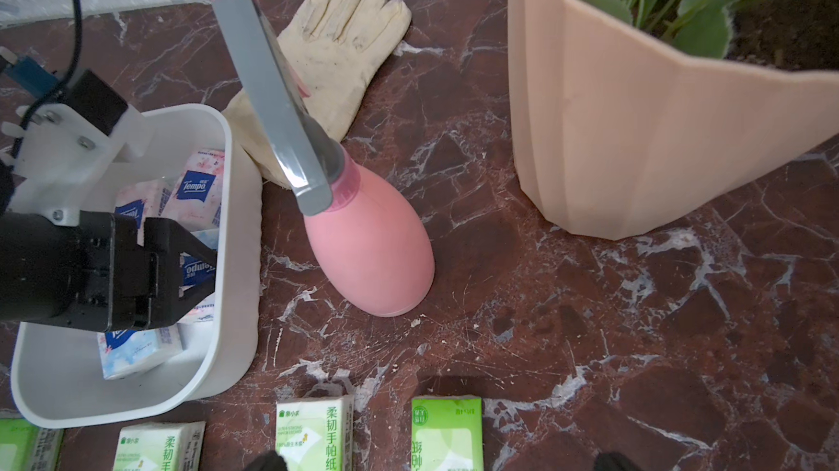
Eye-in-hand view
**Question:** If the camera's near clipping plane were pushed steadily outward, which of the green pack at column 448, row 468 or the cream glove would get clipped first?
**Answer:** The green pack

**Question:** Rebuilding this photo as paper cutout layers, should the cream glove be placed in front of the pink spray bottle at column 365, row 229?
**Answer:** No

